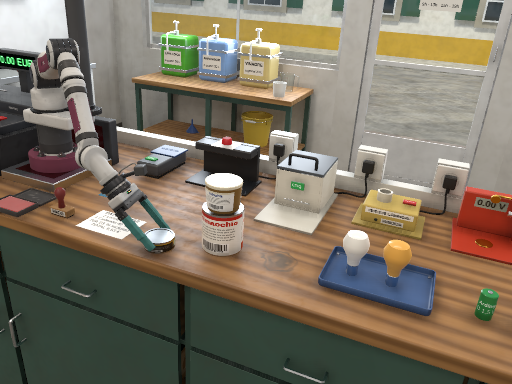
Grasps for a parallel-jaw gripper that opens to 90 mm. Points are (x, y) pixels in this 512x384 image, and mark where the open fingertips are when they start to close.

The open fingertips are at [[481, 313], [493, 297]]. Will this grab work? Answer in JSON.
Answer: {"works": true}

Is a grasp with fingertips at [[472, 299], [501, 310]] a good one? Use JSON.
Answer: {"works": true}

